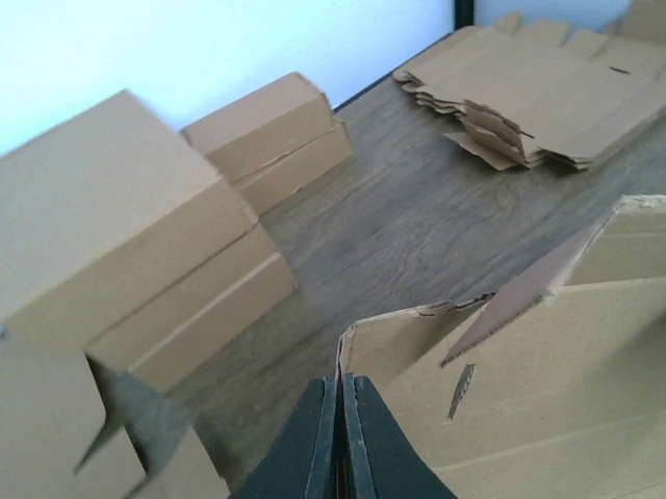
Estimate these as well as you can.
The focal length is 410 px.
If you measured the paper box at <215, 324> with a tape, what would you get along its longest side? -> Around 17.8 centimetres, longest side.
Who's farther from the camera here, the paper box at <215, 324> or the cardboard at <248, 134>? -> The cardboard lies farther out.
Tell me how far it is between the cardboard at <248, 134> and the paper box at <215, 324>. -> The distance is about 23.5 centimetres.
